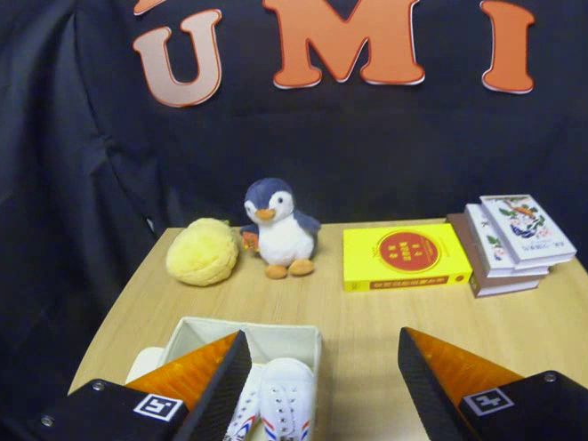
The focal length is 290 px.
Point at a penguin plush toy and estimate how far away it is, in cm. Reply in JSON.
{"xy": [279, 228], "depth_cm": 59.0}
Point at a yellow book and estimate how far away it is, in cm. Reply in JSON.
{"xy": [405, 256], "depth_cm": 59.4}
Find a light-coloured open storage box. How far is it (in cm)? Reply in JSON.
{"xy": [276, 332], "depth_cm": 33.6}
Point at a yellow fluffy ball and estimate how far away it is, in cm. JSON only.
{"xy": [203, 252], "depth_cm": 56.7}
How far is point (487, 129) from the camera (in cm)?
66.0
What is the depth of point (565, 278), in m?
0.498
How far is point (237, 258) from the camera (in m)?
0.636
